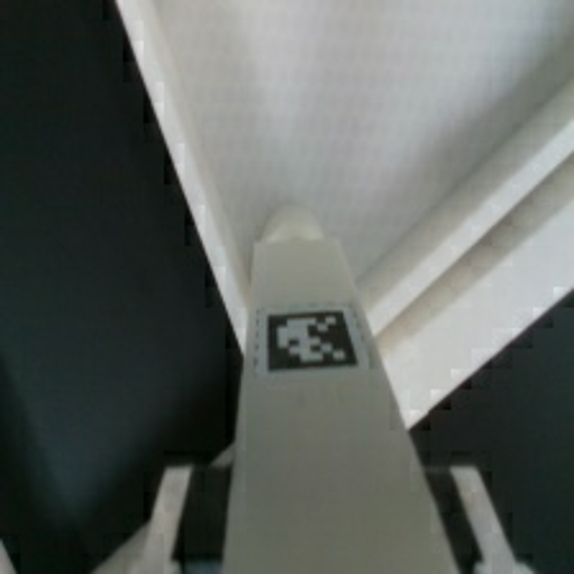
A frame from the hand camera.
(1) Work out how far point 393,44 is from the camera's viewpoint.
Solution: Approximately 17.3 cm.
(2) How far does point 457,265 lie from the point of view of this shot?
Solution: Roughly 16.7 cm.
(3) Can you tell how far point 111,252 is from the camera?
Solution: Looks like 18.3 cm.
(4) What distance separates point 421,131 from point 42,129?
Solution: About 16.4 cm.
